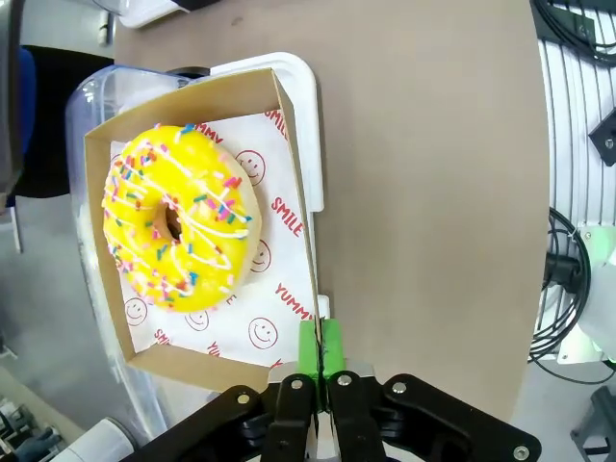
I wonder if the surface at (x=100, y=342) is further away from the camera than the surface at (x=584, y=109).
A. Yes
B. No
A. Yes
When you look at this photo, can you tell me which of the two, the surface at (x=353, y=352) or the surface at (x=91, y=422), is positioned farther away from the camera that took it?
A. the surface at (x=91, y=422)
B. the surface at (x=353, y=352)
A. the surface at (x=91, y=422)
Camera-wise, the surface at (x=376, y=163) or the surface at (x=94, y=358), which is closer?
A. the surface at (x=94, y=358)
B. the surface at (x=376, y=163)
B. the surface at (x=376, y=163)
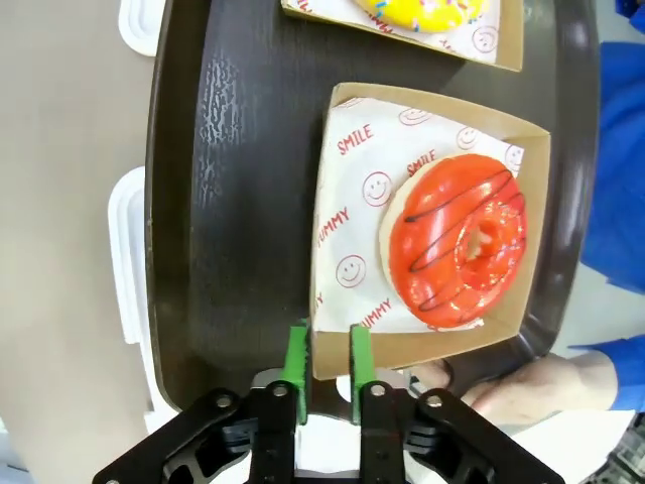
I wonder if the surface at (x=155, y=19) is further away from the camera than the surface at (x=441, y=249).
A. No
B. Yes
B. Yes
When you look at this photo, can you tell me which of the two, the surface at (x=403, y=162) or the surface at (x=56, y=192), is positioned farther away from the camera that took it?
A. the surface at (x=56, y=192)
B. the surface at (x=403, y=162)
A. the surface at (x=56, y=192)
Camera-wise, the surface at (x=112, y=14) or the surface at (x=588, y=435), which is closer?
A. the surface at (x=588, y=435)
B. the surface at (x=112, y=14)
B. the surface at (x=112, y=14)
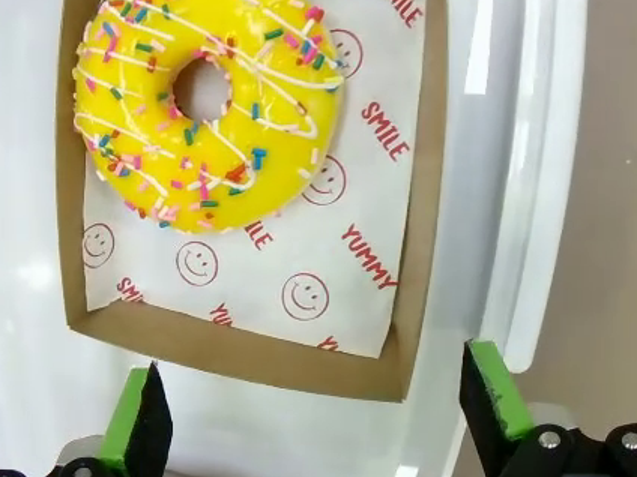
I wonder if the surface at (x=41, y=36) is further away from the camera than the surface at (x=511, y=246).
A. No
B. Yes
B. Yes
